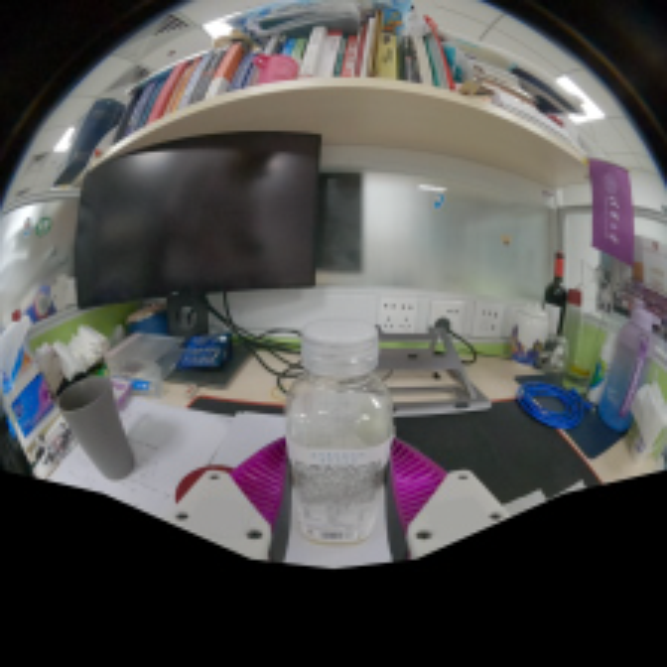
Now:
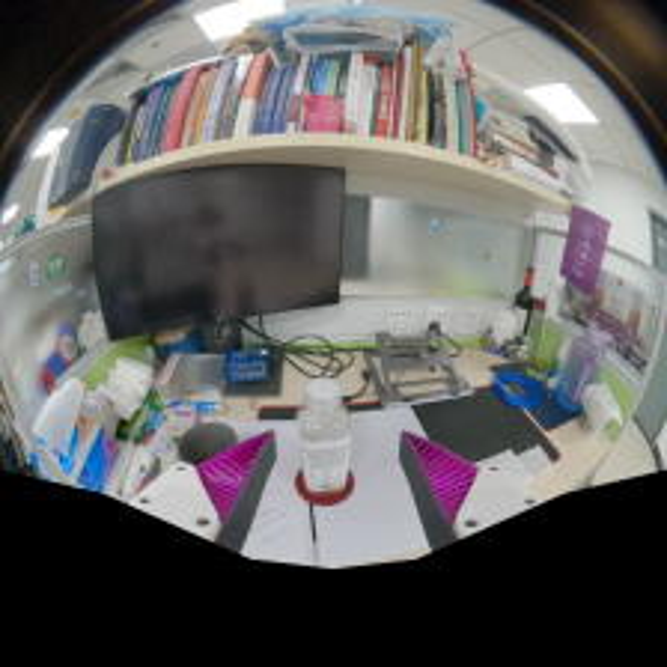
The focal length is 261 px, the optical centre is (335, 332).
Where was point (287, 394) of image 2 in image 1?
[236, 388]
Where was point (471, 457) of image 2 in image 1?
hidden
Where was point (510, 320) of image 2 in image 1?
[540, 315]
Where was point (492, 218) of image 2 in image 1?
[508, 196]
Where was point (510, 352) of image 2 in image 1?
[542, 362]
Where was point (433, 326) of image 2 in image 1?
[440, 323]
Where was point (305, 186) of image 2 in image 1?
[273, 151]
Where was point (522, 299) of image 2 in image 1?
[553, 293]
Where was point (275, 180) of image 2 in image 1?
[241, 147]
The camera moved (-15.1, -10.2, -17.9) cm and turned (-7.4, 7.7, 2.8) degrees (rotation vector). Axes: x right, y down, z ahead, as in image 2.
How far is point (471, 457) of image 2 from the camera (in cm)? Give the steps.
Match in image 1: hidden, so can't triangulate
Depth by eye ≈ 46.9 cm
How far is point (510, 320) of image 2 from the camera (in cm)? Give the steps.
Match in image 1: (540, 315)
Lens distortion: too large to triangulate
Depth by eye ≈ 78.8 cm
